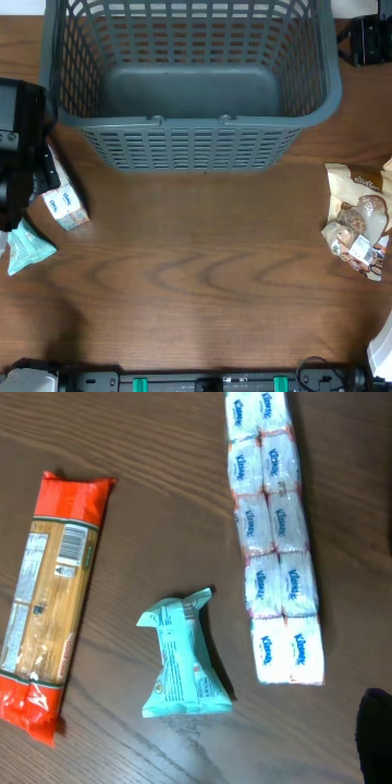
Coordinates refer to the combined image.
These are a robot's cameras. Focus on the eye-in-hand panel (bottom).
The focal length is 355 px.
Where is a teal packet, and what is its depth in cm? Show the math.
Location: (181, 659)
Opposite edges: (180, 598), (187, 714)
Span in the image = sqrt((187 - 180)**2 + (714 - 598)**2) = 116 px
Actual span ~ 11.1 cm
Distance from the camera = focal length * actual span / span in the image = 355 * 11.1 / 116 = 34.0 cm
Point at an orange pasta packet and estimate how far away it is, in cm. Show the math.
Location: (50, 599)
Opposite edges: (20, 726), (77, 480)
Span in the image = sqrt((77 - 20)**2 + (726 - 480)**2) = 253 px
Actual span ~ 27.7 cm
Distance from the camera = focal length * actual span / span in the image = 355 * 27.7 / 253 = 38.9 cm
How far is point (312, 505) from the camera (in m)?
0.357
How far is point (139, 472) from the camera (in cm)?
41.6
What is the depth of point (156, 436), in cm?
41.7
